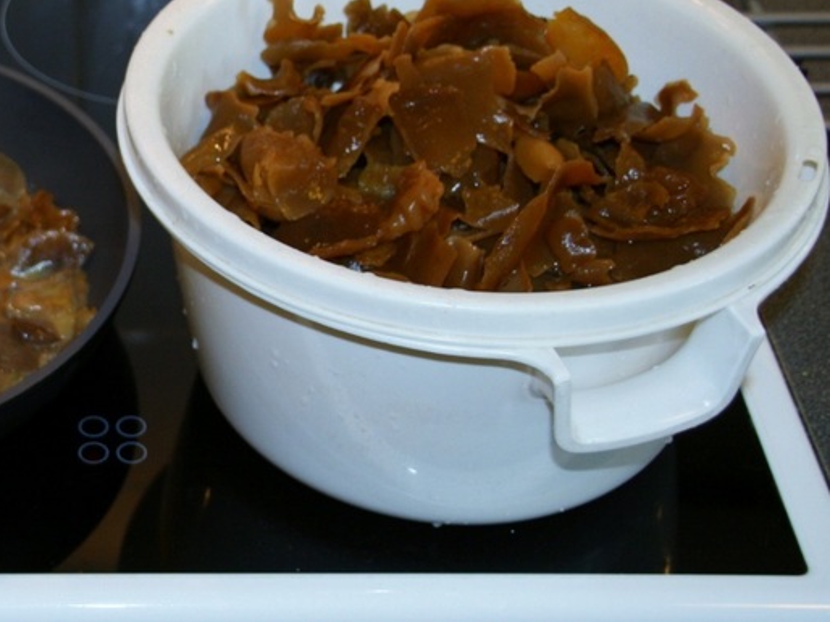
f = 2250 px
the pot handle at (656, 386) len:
8 cm
